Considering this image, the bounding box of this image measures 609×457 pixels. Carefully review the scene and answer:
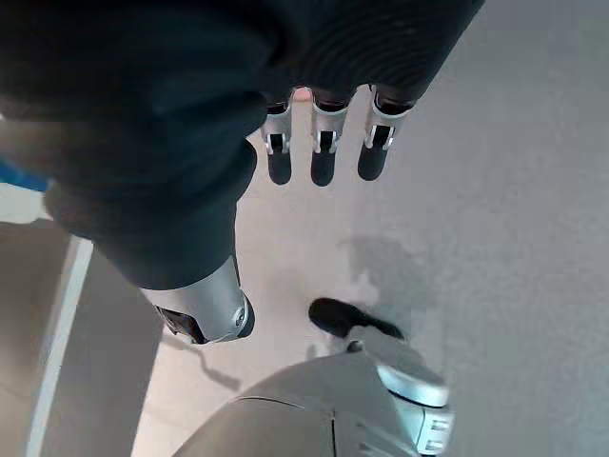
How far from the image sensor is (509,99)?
0.572m

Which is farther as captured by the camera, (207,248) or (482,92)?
(482,92)

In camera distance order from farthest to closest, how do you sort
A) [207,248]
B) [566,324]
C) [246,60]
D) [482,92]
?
[482,92] → [566,324] → [207,248] → [246,60]

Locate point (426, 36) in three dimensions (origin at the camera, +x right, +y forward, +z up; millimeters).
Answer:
(33, 73, 50)

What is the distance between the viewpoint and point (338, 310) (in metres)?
0.617

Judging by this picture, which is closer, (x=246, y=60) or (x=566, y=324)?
(x=246, y=60)

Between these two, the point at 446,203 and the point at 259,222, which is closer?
the point at 446,203

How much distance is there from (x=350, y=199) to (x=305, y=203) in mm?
97

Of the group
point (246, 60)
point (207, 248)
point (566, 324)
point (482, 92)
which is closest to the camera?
point (246, 60)

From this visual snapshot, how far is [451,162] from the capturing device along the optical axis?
588 mm

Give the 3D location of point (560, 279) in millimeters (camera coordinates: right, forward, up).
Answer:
(469, 519, -64)

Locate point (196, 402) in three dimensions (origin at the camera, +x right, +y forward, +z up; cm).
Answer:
(-21.2, 68.7, -36.4)

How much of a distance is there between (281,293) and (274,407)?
0.479 meters

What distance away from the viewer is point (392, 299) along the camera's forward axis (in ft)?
1.932

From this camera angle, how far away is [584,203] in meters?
0.522

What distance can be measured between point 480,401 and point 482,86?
0.589 m

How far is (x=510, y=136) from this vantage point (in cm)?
56.5

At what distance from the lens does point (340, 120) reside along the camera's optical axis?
6.77 inches

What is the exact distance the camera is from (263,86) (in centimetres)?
7.5

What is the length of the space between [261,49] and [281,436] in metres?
0.173

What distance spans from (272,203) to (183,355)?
414mm

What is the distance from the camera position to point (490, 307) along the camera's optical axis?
1.784 feet

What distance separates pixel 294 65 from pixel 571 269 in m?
0.662
